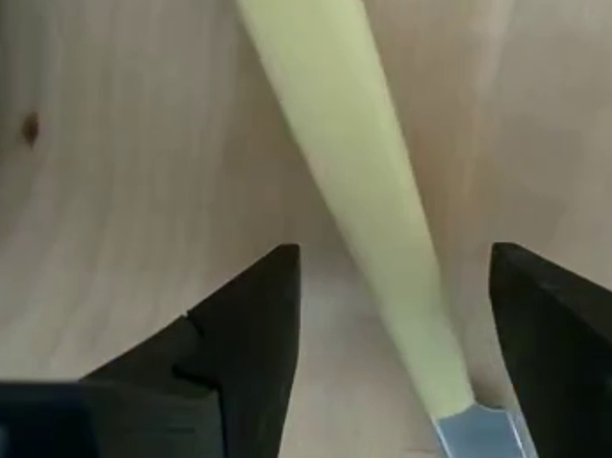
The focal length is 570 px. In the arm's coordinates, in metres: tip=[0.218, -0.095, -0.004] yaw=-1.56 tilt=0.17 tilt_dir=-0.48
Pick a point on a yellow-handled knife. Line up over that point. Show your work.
Yellow-handled knife: at (321, 112)
Going straight down, the gripper lands at: (392, 261)
Gap right in the image ≈ -0.014 m
Gap up in the image ≈ 0.029 m
Image right, in the arm's axes = (cos(yaw), sin(yaw)) = (cos(-1.56), sin(-1.56)) = (0.011, -1.000)
Image up, in the arm's axes = (-sin(yaw), cos(yaw)) = (1.000, 0.011)
Move = gap right · image right + gap up · image up = -0.014 · (0.011, -1.000) + 0.029 · (1.000, 0.011) = (0.029, 0.014) m
New position = tip + move = (0.218, -0.095) + (0.029, 0.014) = (0.247, -0.081) m
Length of the move = √(0.029² + 0.014²) = 0.032 m
Lined up to begin with (within 0.02 m)? 0.032 ≥ 0.02, so no
